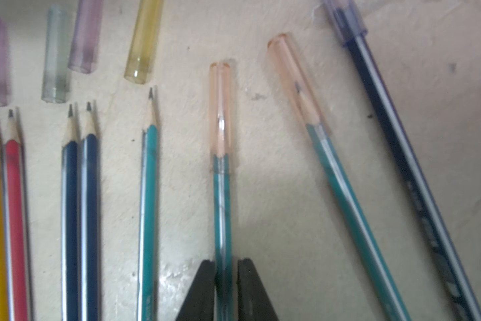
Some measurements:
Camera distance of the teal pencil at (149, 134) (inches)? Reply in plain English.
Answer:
Roughly 4.2 in.
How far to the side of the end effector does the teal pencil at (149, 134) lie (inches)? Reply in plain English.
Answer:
For the teal pencil at (149, 134): 1.5 in left.
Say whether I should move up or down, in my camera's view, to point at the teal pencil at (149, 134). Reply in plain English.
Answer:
Up from the camera's view.
